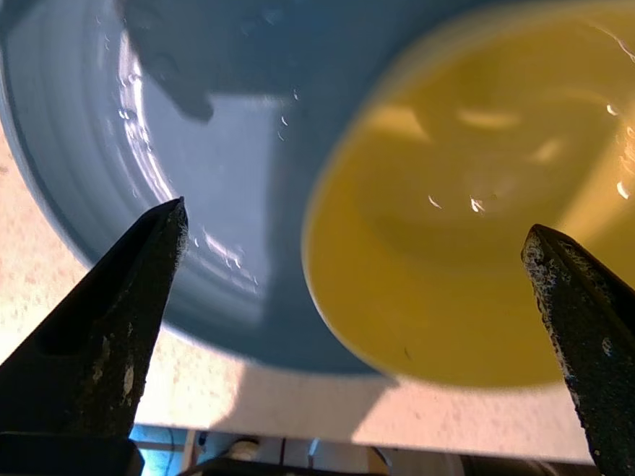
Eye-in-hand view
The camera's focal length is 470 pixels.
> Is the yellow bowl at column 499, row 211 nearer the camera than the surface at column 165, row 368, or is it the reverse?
The yellow bowl at column 499, row 211.
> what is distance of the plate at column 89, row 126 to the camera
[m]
About 0.138 m.
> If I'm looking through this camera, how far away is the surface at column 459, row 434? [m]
About 0.276 m.
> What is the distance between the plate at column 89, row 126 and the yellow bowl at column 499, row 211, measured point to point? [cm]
About 13.5 cm.
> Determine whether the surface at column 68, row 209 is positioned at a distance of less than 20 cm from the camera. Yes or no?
Yes.
